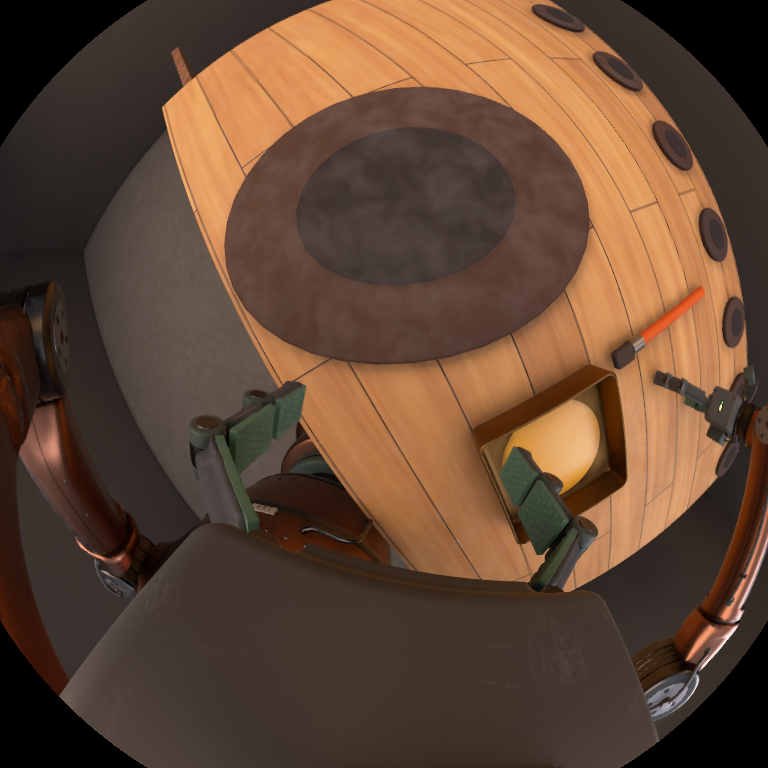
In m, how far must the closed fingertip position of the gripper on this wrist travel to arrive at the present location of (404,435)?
0.24

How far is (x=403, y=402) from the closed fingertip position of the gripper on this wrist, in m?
0.22

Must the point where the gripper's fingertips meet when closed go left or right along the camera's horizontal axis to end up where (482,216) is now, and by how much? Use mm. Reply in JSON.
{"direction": "right", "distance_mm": 110}

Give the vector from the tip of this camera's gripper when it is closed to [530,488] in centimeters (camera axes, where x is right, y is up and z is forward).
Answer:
(6.9, -2.8, -3.4)

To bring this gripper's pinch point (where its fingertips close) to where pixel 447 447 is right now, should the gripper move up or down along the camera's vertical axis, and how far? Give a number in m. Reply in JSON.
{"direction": "down", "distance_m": 0.064}

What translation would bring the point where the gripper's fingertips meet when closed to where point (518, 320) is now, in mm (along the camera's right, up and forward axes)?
(160, 114, 150)

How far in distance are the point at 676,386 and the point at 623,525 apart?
38.4 centimetres

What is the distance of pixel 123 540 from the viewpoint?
19.8cm

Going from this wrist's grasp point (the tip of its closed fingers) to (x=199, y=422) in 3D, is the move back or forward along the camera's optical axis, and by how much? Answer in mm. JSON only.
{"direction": "back", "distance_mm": 78}

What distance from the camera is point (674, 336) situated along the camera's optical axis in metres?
0.30

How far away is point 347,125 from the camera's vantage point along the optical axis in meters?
0.26

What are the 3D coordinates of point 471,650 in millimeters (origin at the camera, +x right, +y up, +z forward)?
(13, -41, 26)

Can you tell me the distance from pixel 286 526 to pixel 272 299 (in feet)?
1.07

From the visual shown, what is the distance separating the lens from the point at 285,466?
80.4 centimetres

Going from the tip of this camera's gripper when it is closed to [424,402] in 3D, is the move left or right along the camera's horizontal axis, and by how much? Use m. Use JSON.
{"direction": "right", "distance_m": 0.042}

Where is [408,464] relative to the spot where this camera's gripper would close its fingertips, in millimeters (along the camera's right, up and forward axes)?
(23, -94, 243)

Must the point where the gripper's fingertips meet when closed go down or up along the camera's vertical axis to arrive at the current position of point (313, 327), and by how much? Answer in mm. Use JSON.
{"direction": "up", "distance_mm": 107}

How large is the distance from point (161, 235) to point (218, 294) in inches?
27.35

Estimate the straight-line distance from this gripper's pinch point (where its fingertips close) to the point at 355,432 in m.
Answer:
0.25

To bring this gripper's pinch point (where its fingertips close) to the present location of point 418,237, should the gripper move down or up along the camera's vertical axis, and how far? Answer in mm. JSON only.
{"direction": "up", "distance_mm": 214}
